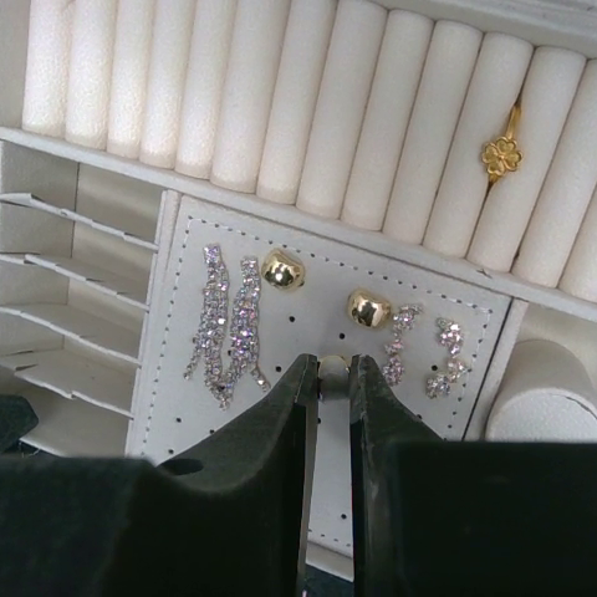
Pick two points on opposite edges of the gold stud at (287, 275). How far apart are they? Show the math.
Real span ≈ 1.3 cm
Opposite edges: (265, 260), (301, 284)
Span in pixels = √((301 - 265)² + (284 - 260)²) = 43 px
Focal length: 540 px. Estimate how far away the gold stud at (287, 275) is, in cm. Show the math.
Depth = focal length · real span / span in pixels = 540 · 1.3 / 43 = 16.3 cm
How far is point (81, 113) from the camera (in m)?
0.170
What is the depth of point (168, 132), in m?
0.165
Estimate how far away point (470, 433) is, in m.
0.155
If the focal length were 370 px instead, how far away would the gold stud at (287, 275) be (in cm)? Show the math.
Depth = focal length · real span / span in pixels = 370 · 1.3 / 43 = 11.2 cm
